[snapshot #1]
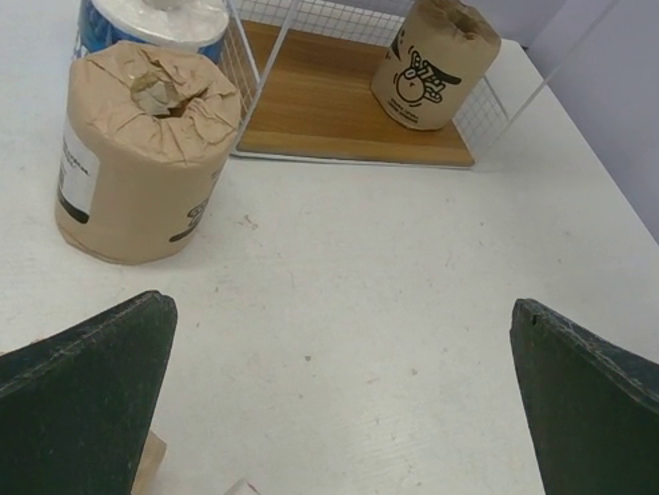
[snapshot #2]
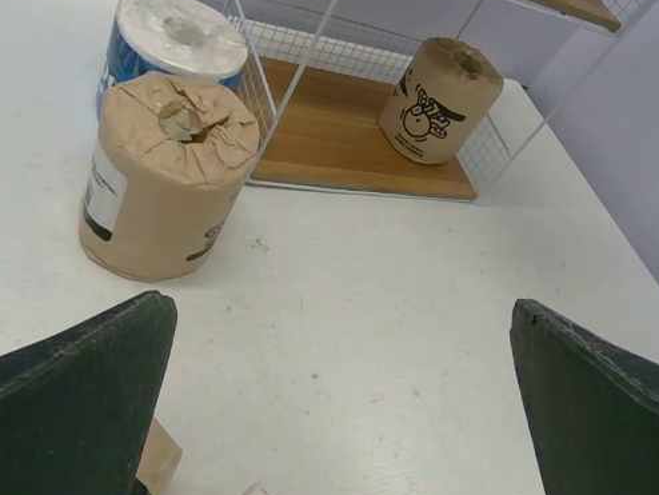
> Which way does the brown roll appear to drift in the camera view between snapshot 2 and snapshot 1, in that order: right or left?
left
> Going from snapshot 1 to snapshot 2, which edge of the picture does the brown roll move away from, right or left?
left
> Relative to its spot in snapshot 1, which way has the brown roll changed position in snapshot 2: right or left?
right
